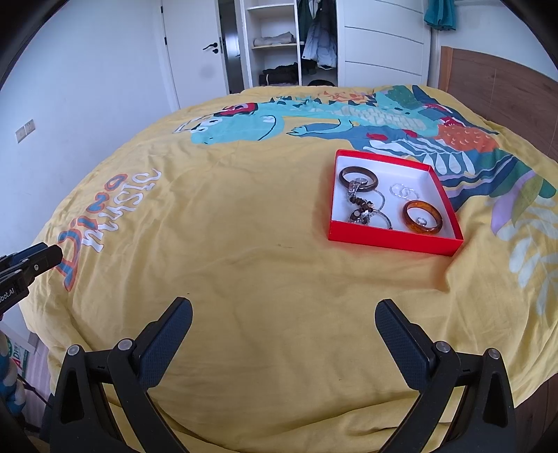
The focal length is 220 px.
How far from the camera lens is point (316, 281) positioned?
0.808 feet

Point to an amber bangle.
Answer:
(422, 217)

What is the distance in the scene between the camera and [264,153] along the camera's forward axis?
1.570ft

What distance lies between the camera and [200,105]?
103.0 centimetres

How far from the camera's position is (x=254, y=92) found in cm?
101.7

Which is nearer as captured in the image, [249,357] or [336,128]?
[249,357]

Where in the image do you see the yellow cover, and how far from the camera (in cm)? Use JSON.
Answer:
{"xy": [243, 265], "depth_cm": 26.9}

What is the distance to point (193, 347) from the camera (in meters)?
0.195

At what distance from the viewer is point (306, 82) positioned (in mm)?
1433

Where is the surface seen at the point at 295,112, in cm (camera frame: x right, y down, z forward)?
(4.3, -45.9, 68.9)

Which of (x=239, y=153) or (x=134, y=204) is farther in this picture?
(x=239, y=153)

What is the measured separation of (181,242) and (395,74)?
1.772 m

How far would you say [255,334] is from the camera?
0.679 ft

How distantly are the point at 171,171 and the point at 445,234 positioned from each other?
0.589m

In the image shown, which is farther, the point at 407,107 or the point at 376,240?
the point at 407,107

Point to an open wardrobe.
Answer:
[279,42]

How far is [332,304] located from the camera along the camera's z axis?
22.3 cm

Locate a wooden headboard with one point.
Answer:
(502, 79)

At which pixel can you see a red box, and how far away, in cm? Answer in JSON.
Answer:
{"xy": [391, 240], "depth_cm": 26.1}

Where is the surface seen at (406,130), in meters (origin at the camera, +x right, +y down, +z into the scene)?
(0.386, -0.338, 0.538)

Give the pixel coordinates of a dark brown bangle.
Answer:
(357, 178)

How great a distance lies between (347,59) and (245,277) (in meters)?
1.649

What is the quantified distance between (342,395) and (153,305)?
0.240m
